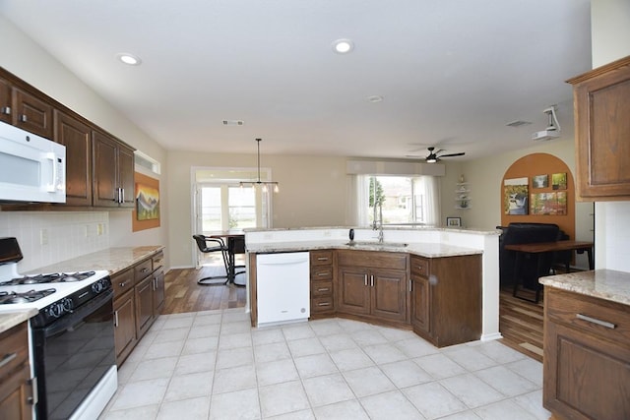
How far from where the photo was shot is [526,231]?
169 inches

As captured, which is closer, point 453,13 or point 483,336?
point 453,13

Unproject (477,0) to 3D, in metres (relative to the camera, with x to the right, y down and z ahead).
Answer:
(0.98, -1.26, 1.74)

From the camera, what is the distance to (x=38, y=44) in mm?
2168

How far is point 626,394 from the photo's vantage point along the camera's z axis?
4.31ft

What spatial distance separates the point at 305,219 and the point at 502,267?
3.95 meters

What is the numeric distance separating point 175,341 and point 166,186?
13.2 ft

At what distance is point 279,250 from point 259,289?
46cm

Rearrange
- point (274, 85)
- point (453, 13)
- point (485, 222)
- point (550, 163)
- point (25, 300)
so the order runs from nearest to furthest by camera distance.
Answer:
point (25, 300) < point (453, 13) < point (274, 85) < point (550, 163) < point (485, 222)

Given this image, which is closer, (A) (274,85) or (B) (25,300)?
(B) (25,300)

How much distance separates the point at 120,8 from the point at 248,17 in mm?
759

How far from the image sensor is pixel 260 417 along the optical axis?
1774 millimetres

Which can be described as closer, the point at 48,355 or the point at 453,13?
the point at 48,355

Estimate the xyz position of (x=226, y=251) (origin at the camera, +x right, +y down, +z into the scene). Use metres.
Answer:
(-1.52, 0.71, 5.02)

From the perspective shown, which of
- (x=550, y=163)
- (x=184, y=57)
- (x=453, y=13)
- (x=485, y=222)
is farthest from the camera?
(x=485, y=222)

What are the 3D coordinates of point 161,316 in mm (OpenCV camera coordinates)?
(-1811, 1258, 3439)

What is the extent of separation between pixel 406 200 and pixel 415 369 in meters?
5.98

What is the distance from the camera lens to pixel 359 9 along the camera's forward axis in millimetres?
1804

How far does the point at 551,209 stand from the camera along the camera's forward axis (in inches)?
232

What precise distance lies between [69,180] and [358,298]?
2.75 metres

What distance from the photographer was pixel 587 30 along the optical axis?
2.05m

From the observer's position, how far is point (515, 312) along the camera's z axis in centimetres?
344

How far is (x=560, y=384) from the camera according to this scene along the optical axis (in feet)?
5.29
